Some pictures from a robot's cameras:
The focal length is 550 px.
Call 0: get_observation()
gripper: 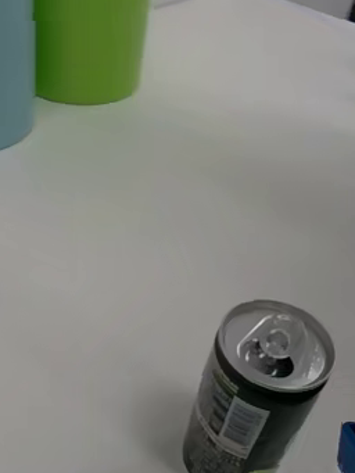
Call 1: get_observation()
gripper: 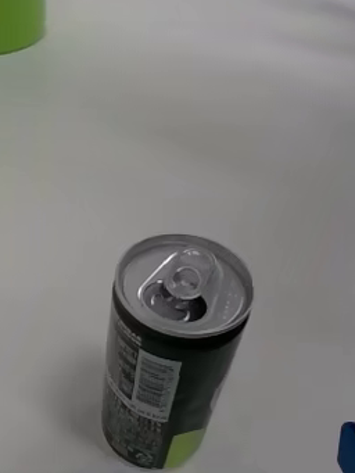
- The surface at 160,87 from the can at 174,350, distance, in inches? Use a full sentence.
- The straight-line distance between the surface at 160,87 and the can at 174,350 is 15.9 in.
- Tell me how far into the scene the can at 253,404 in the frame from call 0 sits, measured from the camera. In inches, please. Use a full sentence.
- The camera sees the can at 253,404 in the frame from call 0 at a depth of 9.1 in.
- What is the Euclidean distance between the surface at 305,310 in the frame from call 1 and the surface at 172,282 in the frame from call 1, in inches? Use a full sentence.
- The real-world distance between the surface at 305,310 in the frame from call 1 and the surface at 172,282 in the frame from call 1 is approximately 6.5 in.
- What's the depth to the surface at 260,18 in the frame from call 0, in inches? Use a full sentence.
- The distance between the lens and the surface at 260,18 in the frame from call 0 is 36.5 in.
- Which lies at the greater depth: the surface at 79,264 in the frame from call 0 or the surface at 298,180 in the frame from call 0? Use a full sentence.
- Comparing how far the surface at 79,264 in the frame from call 0 and the surface at 298,180 in the frame from call 0 are from the camera, the farther is the surface at 298,180 in the frame from call 0.
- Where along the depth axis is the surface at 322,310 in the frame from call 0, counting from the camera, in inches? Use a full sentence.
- Relative to the camera, the surface at 322,310 in the frame from call 0 sits at a depth of 16.2 in.
